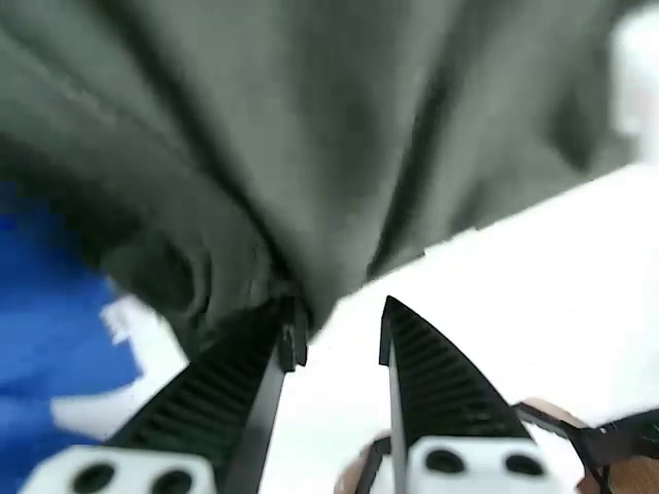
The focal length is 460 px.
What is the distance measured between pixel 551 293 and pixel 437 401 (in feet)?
0.35

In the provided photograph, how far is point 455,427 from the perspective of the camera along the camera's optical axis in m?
0.08

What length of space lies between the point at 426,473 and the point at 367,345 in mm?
109

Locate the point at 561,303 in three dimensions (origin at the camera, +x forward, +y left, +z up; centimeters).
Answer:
(17.8, -8.9, -2.2)

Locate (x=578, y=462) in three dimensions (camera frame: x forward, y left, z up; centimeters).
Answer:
(24.3, -13.0, -11.3)

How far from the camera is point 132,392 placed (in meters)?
0.18

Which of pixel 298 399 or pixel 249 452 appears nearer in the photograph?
pixel 249 452

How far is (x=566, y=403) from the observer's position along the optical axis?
0.22 m

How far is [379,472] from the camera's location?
22.7cm

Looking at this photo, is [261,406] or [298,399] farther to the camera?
[298,399]

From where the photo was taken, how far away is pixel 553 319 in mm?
183

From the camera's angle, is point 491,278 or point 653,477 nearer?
point 491,278

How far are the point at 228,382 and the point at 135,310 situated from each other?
73 millimetres

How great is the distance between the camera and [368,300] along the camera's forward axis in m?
0.17

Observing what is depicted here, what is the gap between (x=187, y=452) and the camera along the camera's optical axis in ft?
0.26

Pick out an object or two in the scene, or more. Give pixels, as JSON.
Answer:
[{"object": "rumpled cloth", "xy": [309, 134]}]

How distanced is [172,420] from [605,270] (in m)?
0.16

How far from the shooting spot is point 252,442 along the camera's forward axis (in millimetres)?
90
